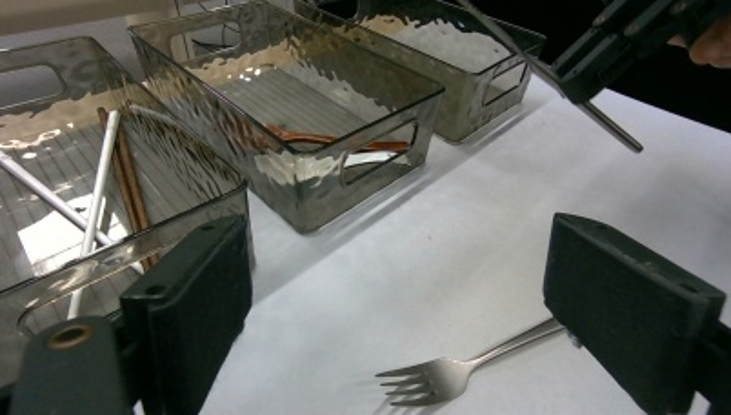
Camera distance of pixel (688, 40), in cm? Its depth is about 22.1 cm.
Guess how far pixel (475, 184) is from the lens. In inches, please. I'd estimate 14.1 in.
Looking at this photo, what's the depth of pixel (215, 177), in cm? 25.9 cm.
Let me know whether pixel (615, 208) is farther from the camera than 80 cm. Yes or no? No.
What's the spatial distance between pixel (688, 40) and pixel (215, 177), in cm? Roughly 29.3 cm.
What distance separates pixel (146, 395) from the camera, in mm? Maybe 65 mm.
